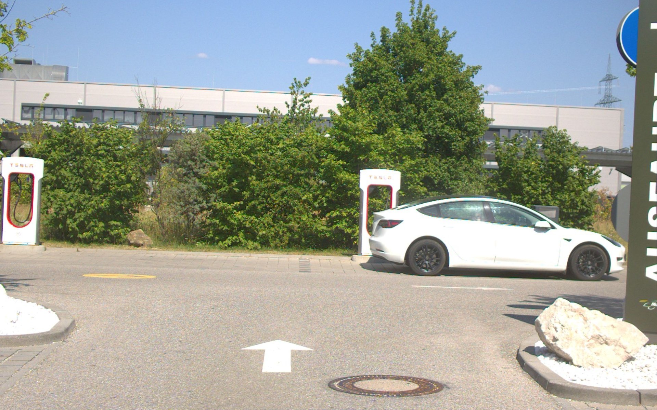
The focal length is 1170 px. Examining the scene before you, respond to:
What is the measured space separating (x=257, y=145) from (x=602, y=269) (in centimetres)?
780

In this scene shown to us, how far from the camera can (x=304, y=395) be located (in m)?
7.71

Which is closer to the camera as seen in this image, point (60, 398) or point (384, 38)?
point (60, 398)

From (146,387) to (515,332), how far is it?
14.1 feet

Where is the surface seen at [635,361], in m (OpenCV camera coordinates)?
(2.24, 1.16, 8.50)

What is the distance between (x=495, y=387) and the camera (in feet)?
26.6

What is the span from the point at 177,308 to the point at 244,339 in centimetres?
216

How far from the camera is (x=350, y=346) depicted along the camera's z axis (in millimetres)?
9826

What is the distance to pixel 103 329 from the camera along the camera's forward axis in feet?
34.3

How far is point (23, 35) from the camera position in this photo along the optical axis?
11.4 meters

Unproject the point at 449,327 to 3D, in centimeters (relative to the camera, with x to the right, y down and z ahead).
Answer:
(119, 121, 1129)

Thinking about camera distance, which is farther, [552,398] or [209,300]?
[209,300]

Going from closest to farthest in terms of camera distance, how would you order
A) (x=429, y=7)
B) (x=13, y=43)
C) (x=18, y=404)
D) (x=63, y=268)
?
(x=18, y=404) → (x=13, y=43) → (x=63, y=268) → (x=429, y=7)

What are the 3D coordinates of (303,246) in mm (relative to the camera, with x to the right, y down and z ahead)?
(-494, 991, 25672)

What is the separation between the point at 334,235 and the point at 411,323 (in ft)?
45.8

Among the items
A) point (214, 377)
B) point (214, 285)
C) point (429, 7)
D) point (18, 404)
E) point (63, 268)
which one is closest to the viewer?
point (18, 404)

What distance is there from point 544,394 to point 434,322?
12.6 feet

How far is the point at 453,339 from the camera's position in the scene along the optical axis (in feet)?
34.0

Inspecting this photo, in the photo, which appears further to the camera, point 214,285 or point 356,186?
point 356,186

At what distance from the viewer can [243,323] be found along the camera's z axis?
1114 cm

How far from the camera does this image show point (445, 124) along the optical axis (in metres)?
27.4

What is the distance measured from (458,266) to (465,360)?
11503mm

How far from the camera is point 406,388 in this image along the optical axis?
7941 mm
